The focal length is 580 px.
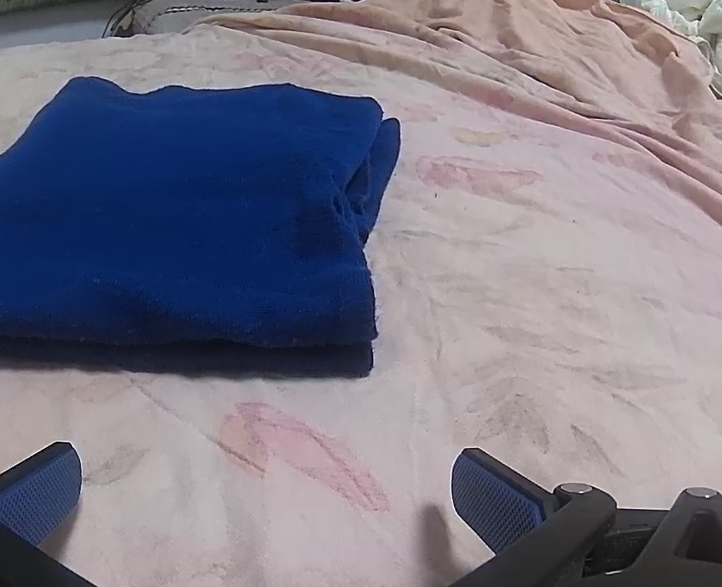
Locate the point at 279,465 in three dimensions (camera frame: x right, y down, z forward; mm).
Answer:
(-24, 53, 171)

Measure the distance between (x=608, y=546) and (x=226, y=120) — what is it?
304 mm

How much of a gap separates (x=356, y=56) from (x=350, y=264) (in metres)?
0.44

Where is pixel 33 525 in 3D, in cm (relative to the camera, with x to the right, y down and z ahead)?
(-6.4, 4.7, 9.5)

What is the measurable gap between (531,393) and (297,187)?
137mm

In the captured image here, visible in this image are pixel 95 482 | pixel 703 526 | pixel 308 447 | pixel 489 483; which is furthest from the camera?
pixel 308 447

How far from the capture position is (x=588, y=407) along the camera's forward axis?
20.4 cm

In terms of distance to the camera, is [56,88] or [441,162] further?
[56,88]

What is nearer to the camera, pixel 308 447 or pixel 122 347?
pixel 308 447

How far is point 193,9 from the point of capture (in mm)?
1094

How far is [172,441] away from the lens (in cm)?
17.2

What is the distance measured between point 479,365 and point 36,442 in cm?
16.1

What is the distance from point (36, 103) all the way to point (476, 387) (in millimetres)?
452

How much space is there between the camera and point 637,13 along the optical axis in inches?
25.77

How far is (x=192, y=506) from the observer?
0.505 feet

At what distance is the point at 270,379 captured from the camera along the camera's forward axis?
0.20 metres

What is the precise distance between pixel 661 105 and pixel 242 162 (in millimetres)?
515

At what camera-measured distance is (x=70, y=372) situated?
191mm

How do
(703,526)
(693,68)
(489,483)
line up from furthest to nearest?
(693,68) → (489,483) → (703,526)

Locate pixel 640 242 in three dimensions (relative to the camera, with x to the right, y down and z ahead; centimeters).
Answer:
(17.0, -3.1, 32.1)

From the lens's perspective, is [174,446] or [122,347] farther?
[122,347]

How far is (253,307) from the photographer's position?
0.20 metres

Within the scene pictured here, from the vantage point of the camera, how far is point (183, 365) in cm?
20.2
